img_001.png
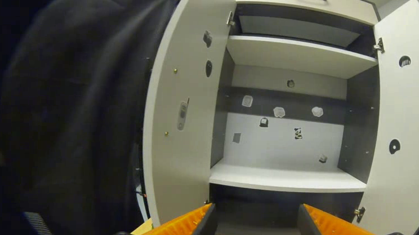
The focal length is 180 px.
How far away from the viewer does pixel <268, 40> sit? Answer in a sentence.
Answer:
It's about 17.3 inches away.
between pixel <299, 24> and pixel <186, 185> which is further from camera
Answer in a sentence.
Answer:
I think pixel <299, 24>.
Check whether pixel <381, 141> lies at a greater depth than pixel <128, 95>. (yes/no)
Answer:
No.
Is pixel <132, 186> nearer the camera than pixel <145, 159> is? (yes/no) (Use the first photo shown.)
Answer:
No.
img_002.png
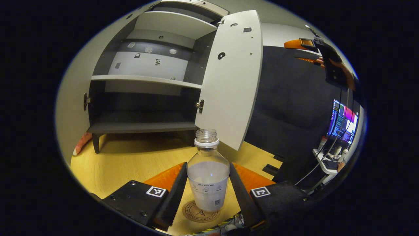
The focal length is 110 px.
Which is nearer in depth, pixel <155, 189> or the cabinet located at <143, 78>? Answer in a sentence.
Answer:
Pixel <155, 189> is nearer the lens.
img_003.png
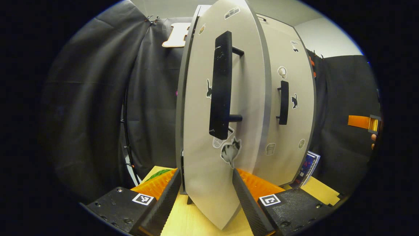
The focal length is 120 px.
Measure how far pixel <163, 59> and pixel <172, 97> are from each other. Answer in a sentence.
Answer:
The distance is about 11.8 inches.
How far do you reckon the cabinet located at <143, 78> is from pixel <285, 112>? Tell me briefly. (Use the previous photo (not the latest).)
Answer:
About 54.6 inches apart.
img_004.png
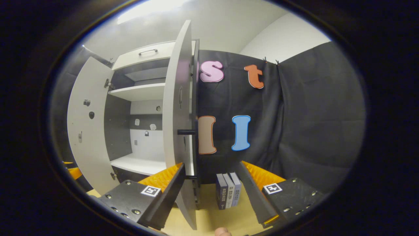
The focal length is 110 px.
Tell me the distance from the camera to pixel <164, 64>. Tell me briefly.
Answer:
Around 18.8 inches.
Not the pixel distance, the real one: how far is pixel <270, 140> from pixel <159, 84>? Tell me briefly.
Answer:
Looks like 36.7 inches.
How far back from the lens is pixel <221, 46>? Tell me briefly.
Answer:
Maybe 74.4 inches.
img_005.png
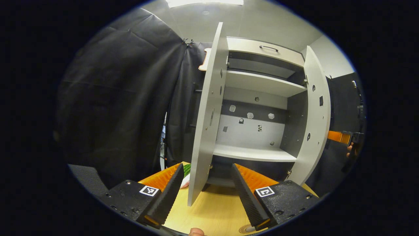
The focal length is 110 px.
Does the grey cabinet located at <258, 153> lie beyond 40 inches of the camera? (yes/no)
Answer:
No.
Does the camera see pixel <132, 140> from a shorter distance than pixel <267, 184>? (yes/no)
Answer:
No.
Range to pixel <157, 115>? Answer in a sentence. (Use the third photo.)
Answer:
The camera is 25.9 inches from pixel <157, 115>.
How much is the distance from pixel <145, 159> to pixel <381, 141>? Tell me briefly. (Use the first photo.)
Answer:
Looks like 19.9 inches.
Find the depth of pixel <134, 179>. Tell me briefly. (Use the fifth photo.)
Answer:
Roughly 17.9 inches from the viewpoint.
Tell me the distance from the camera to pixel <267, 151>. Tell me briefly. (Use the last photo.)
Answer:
20.9 inches or so.
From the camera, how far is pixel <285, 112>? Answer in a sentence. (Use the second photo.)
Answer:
It's about 40.8 inches away.
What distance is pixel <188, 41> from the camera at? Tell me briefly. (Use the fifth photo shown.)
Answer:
33.5 inches or so.
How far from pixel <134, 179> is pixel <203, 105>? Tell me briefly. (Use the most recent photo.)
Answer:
Best guess: 28.7 inches.
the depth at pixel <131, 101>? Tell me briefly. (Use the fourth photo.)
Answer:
Somewhere near 27.8 inches.
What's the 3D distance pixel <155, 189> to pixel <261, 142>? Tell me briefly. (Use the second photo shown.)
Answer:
Roughly 55.5 inches in a straight line.
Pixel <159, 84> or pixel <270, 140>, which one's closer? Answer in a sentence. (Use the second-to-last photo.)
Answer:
Pixel <159, 84> is in front.
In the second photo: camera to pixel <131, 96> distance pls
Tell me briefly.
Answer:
Around 16.9 inches.
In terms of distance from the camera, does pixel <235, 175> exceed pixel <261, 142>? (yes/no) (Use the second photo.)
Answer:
No.
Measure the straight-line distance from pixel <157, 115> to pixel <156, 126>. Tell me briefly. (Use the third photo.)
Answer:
Approximately 3.0 inches.
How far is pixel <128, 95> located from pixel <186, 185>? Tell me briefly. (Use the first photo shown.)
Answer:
22.6 inches or so.
